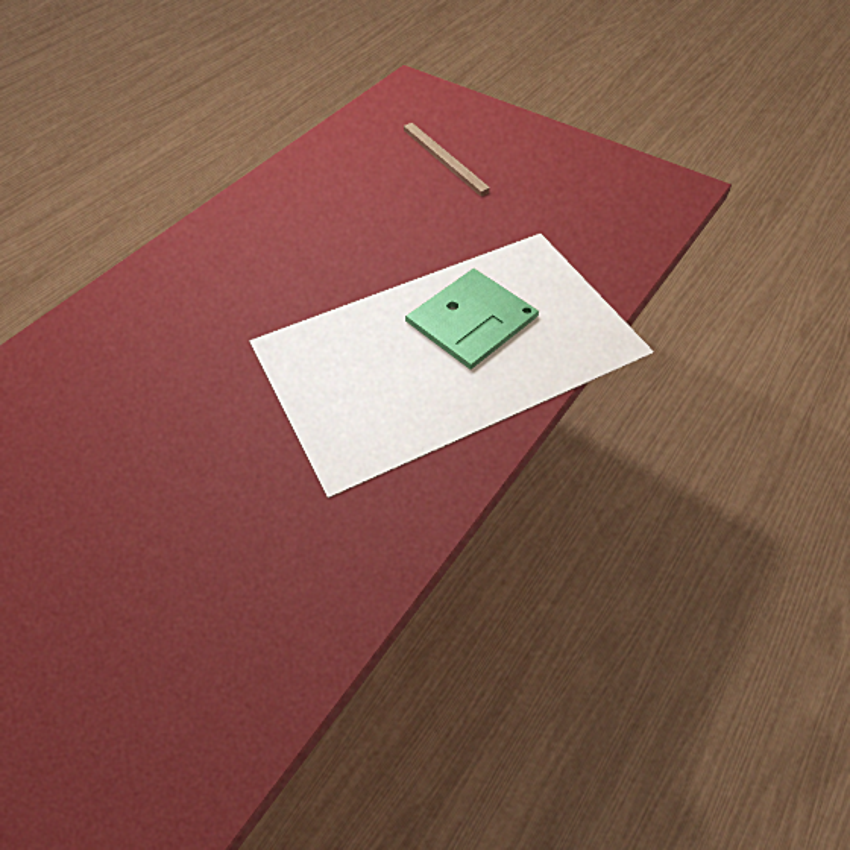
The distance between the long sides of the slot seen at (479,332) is 18 mm.
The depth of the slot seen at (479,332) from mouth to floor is 3 mm.
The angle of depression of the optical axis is 55 deg.
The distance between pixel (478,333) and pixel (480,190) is 278 mm.
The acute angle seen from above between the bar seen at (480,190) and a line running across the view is 56 deg.
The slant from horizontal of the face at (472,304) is 0 deg.
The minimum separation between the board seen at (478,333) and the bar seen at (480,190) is 164 mm.
